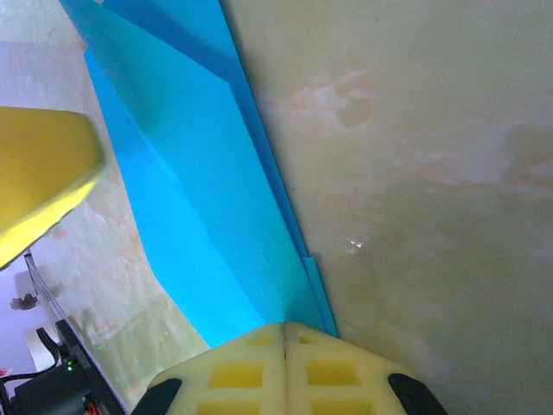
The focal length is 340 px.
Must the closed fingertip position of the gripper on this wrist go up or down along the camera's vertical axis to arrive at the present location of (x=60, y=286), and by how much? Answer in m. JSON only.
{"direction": "down", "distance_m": 0.054}

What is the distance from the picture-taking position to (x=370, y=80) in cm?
5.9

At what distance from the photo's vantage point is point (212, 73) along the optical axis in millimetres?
83

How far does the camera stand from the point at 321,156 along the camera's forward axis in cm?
7.1

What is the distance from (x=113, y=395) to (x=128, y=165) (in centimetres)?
30.1

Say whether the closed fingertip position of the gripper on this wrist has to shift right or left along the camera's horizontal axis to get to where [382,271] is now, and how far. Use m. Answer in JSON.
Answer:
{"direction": "right", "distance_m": 0.019}

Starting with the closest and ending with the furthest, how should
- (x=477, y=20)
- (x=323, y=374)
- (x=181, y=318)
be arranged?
1. (x=477, y=20)
2. (x=323, y=374)
3. (x=181, y=318)

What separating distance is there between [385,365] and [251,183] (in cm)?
5.0

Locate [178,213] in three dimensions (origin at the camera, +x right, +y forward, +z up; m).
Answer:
(-0.035, 0.118, -0.002)

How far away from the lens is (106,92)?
134 millimetres

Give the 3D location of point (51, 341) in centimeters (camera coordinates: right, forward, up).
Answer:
(-30.2, 44.1, -17.6)

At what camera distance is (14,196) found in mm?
75

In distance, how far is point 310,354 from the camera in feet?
0.24

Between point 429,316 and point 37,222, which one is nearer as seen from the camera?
point 429,316

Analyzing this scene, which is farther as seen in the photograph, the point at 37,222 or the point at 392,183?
the point at 37,222

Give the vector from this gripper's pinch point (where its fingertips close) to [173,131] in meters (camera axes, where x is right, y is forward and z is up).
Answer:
(-0.034, 0.009, 0.060)

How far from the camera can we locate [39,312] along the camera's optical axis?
0.63 meters

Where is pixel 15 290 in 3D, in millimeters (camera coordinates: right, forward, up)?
(-471, 596, -147)

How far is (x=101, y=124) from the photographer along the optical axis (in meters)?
0.15

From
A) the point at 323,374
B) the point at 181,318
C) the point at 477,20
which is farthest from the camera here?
the point at 181,318

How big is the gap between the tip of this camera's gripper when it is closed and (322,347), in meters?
0.02

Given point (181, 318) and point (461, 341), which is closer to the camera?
point (461, 341)

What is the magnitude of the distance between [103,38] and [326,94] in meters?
0.08

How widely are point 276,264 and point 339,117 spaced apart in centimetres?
4.1

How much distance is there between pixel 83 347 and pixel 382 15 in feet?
1.50

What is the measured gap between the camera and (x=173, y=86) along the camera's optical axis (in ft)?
0.31

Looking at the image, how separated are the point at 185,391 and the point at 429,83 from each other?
0.219 ft
